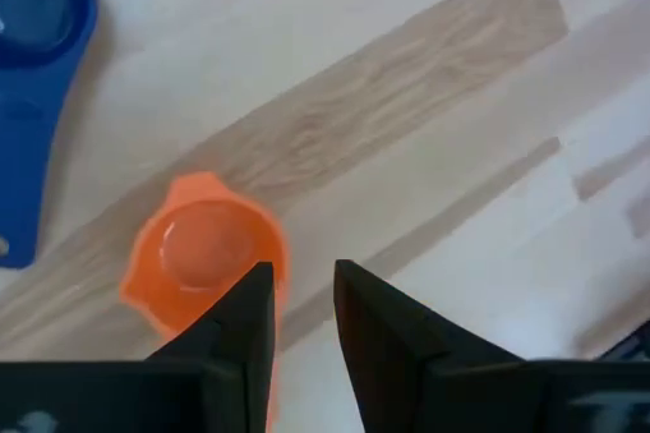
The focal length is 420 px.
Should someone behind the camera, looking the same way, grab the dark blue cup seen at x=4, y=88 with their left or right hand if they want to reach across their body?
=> Right
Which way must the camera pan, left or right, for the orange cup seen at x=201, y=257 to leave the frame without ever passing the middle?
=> Right
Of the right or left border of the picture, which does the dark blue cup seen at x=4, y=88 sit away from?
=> Right
